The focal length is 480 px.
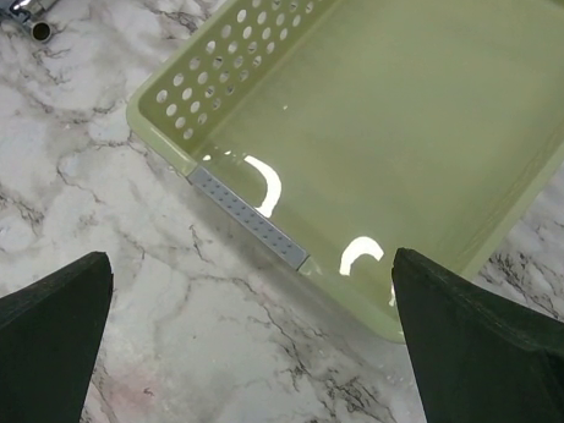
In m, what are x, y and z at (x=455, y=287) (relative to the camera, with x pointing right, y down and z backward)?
(0.038, 0.017, -0.107)

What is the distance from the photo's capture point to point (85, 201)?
357 millimetres

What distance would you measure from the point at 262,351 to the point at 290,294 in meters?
0.040

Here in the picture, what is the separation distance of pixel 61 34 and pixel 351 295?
0.353m

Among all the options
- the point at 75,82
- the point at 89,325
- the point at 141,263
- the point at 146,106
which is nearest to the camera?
the point at 89,325

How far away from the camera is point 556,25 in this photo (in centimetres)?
34.8

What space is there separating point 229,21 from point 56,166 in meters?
0.181

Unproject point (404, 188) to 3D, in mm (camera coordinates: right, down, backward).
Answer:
(82, -15, -325)

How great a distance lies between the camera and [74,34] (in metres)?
0.412

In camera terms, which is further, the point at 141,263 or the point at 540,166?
the point at 141,263

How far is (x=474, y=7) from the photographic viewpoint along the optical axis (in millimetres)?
362

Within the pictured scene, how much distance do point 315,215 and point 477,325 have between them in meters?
0.239

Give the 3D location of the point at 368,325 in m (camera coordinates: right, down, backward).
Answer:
(0.040, 0.053, -0.225)

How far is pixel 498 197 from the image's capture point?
1.030 feet

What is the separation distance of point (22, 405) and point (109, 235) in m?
0.262

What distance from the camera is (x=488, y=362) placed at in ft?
0.280

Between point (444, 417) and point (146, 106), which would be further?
point (146, 106)

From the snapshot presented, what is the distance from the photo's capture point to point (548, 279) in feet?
0.976

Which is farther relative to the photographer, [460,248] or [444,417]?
[460,248]

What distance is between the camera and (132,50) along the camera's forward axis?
397 mm

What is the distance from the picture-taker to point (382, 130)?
34.0cm

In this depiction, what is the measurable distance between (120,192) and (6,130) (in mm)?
125

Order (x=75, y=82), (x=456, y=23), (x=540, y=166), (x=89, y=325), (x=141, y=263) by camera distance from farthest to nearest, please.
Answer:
(x=75, y=82) > (x=456, y=23) > (x=141, y=263) > (x=540, y=166) > (x=89, y=325)
